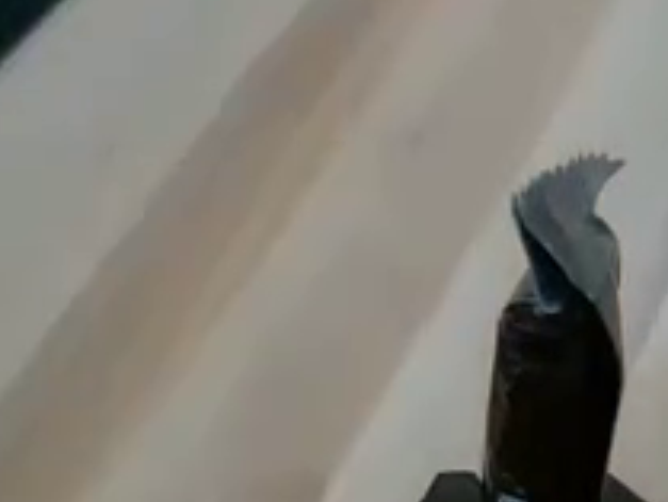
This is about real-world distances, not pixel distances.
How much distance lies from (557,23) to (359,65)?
0.056 m

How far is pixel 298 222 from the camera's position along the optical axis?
0.258 meters

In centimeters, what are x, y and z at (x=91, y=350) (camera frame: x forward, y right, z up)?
(24.2, -5.4, -2.3)

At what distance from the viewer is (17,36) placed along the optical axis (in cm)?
30.4

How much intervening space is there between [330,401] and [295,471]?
18 millimetres

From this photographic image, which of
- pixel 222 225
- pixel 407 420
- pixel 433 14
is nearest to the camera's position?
pixel 407 420

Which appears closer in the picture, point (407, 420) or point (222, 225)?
point (407, 420)

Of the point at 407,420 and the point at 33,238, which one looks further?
the point at 33,238

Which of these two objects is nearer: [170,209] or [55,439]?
[55,439]

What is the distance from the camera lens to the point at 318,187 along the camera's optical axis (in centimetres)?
26.4

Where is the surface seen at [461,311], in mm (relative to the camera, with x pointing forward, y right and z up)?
(238, 30, -14)

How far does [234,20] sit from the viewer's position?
0.301 meters

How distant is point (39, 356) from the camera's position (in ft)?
0.795

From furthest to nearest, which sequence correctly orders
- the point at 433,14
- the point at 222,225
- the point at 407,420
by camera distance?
the point at 433,14
the point at 222,225
the point at 407,420

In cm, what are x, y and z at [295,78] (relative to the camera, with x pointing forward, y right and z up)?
(28.6, -0.9, 4.5)

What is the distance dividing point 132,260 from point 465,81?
98 millimetres

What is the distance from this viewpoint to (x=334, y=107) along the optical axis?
27.9cm

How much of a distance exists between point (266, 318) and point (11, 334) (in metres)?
0.058

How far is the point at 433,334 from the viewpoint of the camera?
236 millimetres

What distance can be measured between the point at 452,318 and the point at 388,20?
0.098 metres

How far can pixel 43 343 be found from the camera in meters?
0.245

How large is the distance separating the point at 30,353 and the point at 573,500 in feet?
0.599

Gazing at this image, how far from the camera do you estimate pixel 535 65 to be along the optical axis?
281mm
